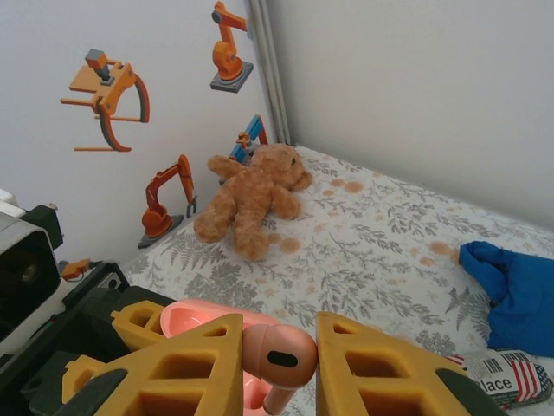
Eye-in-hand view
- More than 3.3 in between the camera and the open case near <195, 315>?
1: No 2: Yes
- 2: Yes
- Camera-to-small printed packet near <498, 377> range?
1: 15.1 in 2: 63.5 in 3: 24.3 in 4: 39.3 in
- 1: 15.1 in
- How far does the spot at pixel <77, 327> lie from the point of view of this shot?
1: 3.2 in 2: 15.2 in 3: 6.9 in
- 3: 6.9 in
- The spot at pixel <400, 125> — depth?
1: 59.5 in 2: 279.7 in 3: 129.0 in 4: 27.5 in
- 4: 27.5 in
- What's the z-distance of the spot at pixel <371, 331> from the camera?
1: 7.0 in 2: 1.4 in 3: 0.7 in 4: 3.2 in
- 4: 3.2 in
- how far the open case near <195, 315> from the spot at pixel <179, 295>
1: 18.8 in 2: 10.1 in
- 1: 18.8 in
